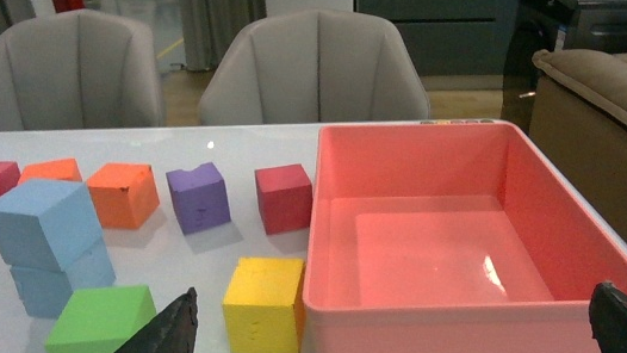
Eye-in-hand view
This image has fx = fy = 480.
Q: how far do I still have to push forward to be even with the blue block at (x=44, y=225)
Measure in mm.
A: 249 mm.
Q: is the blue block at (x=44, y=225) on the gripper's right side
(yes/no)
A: No.
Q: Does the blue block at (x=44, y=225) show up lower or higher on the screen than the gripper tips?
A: Higher.
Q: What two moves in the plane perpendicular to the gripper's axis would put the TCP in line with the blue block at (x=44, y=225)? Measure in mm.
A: Left by 251 mm, down by 150 mm.
